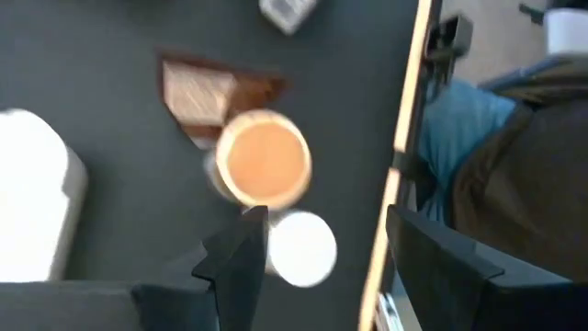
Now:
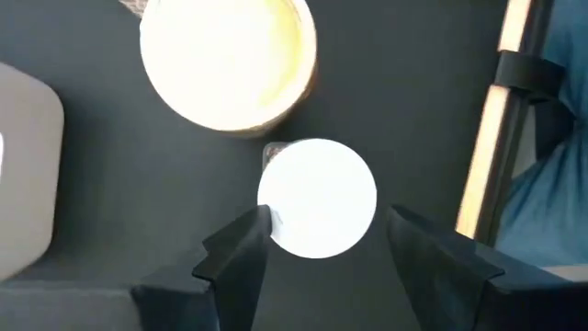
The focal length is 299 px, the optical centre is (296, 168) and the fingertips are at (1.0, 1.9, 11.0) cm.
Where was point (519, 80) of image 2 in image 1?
[405, 167]
